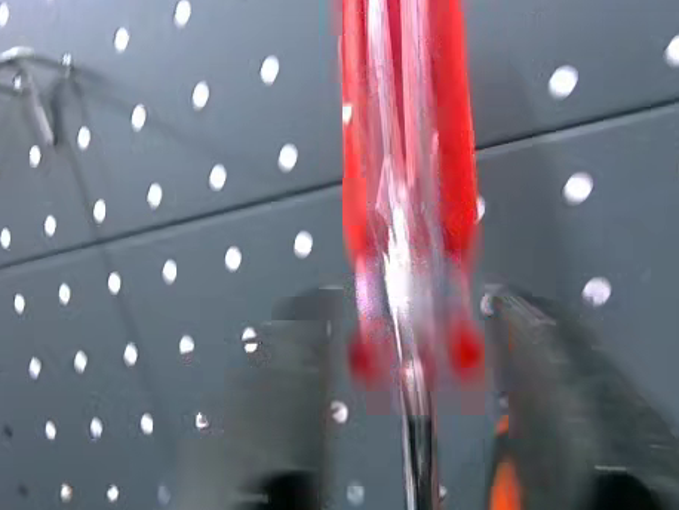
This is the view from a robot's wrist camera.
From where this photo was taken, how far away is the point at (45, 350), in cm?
22.3 cm
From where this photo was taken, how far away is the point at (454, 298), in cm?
9.6 cm
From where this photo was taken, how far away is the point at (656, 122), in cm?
13.0 cm
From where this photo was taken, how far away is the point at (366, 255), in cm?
9.8 cm
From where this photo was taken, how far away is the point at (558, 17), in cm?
13.8 cm
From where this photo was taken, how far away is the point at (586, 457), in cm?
6.2 cm
